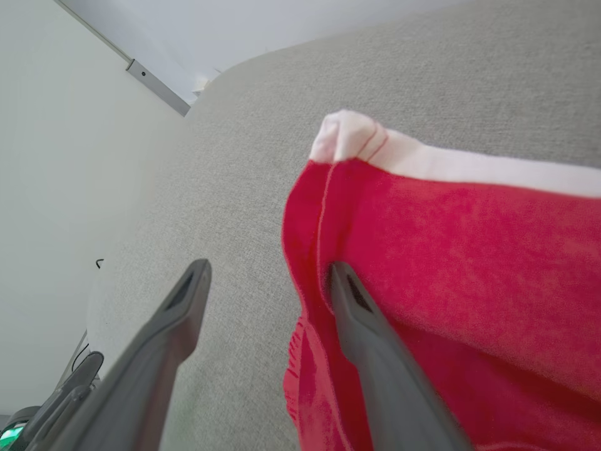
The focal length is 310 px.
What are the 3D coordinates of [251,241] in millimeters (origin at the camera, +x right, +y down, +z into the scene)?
(-42, 14, 262)

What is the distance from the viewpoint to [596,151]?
0.153 m

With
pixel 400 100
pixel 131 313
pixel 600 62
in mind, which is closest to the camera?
pixel 600 62

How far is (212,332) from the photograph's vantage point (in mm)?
247

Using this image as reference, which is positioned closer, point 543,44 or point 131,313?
point 543,44

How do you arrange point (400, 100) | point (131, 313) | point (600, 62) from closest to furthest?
point (600, 62) < point (400, 100) < point (131, 313)

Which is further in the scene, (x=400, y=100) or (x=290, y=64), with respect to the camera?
(x=290, y=64)

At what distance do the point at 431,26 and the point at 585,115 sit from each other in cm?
16.0

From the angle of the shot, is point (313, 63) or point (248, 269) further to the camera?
point (313, 63)

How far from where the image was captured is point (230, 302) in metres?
0.249

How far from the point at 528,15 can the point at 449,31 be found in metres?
0.053

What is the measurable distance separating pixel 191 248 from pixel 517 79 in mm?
300

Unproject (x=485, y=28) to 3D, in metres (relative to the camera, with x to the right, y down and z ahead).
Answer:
(0.137, -0.146, 0.234)

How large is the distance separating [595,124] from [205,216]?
306mm

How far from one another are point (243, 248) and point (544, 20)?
269mm

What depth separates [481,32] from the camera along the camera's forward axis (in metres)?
0.233

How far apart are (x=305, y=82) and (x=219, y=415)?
12.75 inches

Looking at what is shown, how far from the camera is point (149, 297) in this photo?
13.14 inches

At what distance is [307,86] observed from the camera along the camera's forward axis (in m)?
0.334

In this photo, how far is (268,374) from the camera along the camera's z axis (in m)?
0.200

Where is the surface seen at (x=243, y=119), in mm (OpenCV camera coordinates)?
(-74, -135, 387)

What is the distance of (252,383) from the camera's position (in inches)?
8.10

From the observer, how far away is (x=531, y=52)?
0.659ft
